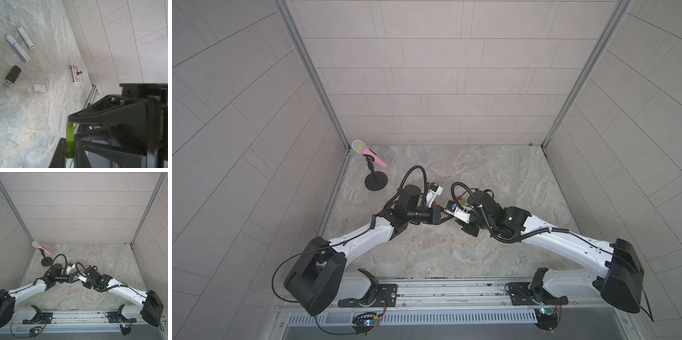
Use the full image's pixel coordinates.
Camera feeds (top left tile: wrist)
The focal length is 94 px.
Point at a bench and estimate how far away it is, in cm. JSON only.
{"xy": [5, 116], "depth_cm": 18.7}
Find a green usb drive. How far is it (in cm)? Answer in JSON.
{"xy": [70, 131], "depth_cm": 9.4}
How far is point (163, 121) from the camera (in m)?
0.098
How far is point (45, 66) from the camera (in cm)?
31.1
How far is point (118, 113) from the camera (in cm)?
10.4
